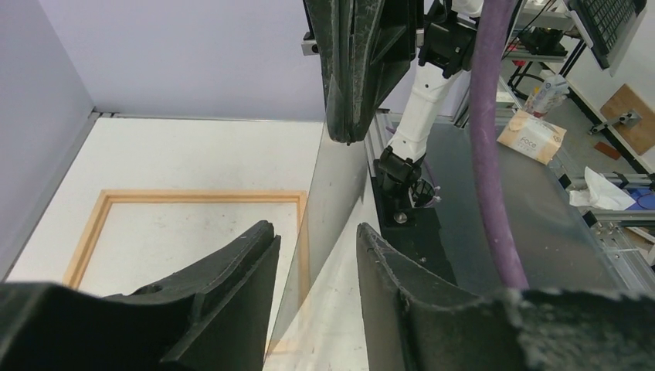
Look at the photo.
The distance from the surface at 315,303 to the surface at 247,68 is 606 millimeters.
Measured from the camera, the closer of the surface at 371,74 and the surface at 62,49 is the surface at 371,74.
The vector from the surface at 384,184 to the surface at 62,49 has a length of 828 millimeters.
The segment joining the surface at 218,76 and the surface at 371,74 has a length of 803 millimeters.
